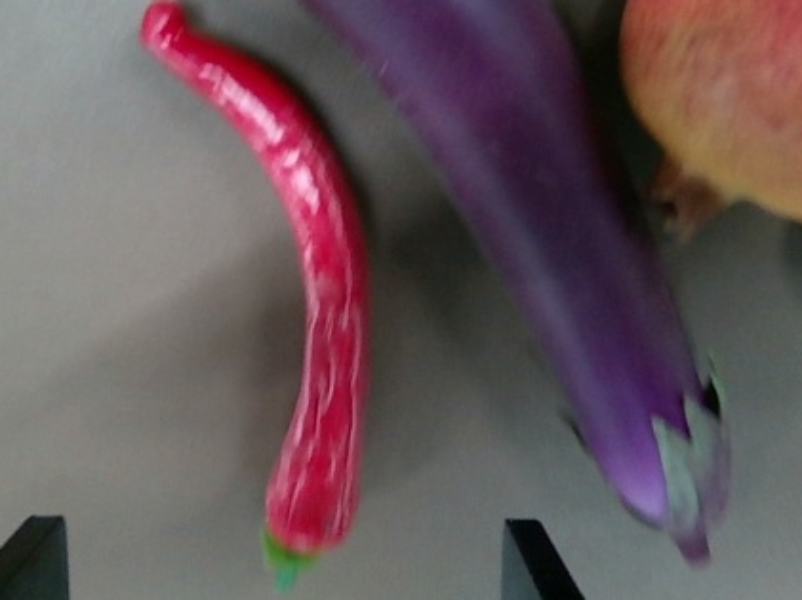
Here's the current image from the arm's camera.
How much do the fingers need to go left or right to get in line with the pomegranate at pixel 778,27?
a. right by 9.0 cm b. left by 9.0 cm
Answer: a.
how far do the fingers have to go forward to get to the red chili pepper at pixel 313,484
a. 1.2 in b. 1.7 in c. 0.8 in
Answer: b.
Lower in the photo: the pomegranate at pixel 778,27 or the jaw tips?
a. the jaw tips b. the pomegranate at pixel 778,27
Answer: a.
